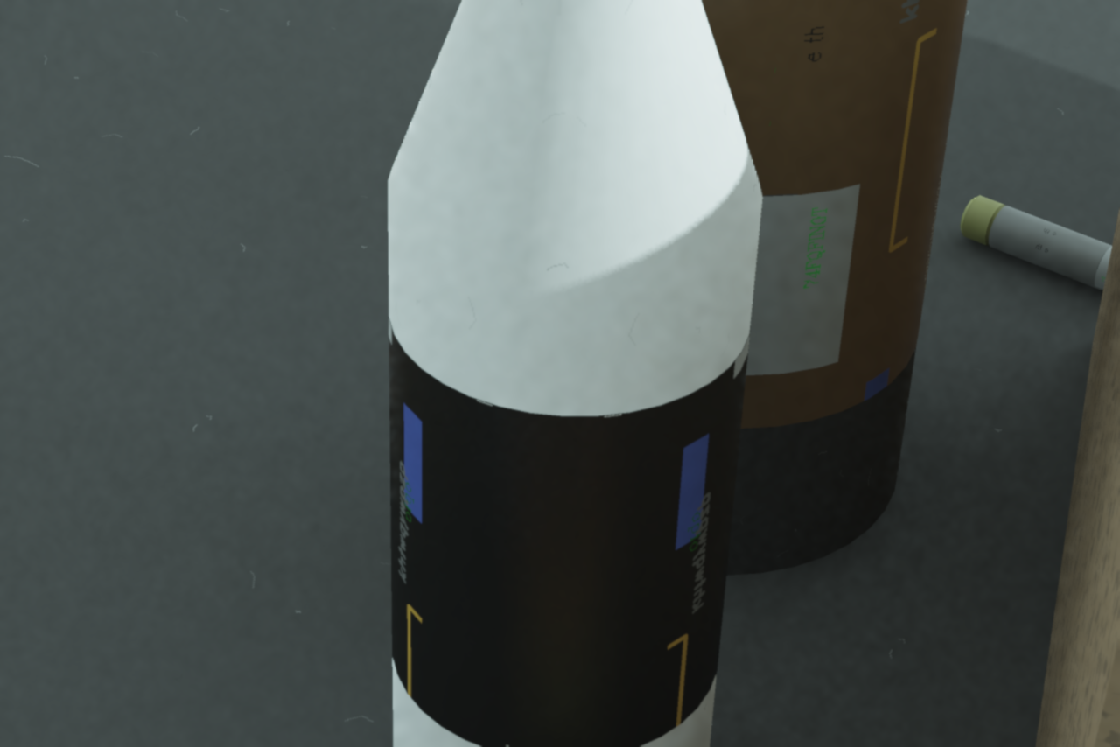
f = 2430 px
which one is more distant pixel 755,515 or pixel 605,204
Pixel 755,515 is further away.
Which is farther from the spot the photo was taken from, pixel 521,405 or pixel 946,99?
The more distant is pixel 946,99.
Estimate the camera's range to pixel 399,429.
Close to 40.3 cm.
